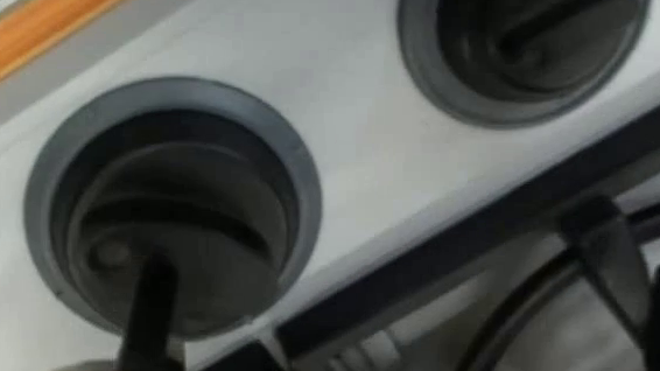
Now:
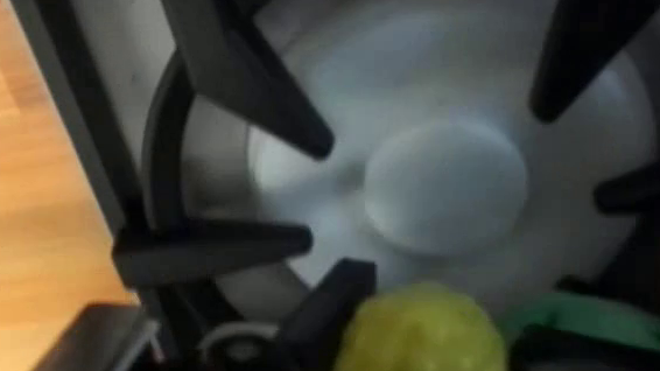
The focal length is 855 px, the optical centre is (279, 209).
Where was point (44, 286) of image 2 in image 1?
out of view
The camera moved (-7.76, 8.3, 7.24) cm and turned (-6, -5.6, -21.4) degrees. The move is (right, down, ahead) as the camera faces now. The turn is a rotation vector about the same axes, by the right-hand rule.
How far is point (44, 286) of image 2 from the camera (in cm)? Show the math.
Match in image 1: out of view, so can't triangulate
Estimated depth ≈ 22.7 cm
